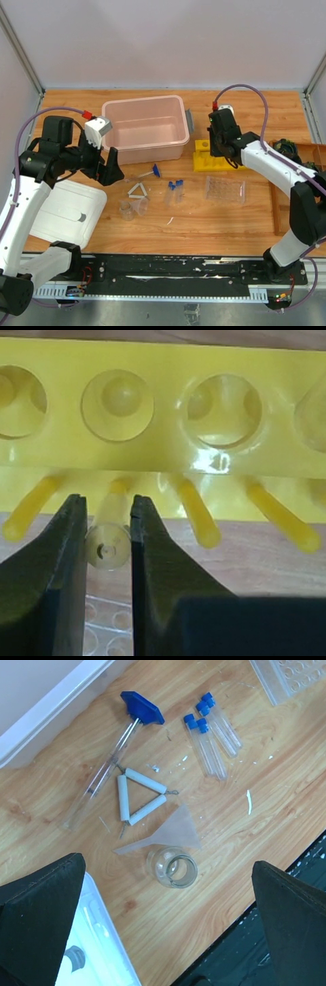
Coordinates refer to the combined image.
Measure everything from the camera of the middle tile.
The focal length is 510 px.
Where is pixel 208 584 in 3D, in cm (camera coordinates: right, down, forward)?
(0.7, 1.5, 8.5)

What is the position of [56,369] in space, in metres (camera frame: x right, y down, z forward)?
(-0.031, -0.036, 0.143)

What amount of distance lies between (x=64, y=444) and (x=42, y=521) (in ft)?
0.304

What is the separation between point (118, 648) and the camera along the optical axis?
0.265 m

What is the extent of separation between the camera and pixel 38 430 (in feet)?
0.478

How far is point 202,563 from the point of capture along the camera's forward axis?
0.258 meters

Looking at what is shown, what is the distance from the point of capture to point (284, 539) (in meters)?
0.258

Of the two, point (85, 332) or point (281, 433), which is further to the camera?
point (85, 332)

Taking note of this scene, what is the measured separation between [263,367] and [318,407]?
0.065 feet

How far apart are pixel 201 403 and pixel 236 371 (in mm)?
17

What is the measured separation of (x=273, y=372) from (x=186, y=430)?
0.100 feet

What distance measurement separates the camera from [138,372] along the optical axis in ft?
0.475

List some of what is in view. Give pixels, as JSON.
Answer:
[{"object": "small clear tube", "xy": [109, 545]}]

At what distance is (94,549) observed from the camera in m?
0.132

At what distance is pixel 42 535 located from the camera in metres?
0.109

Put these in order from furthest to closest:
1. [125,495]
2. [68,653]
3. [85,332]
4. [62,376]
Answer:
[85,332]
[125,495]
[62,376]
[68,653]

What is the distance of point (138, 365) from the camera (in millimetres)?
144

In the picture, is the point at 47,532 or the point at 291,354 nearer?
the point at 47,532
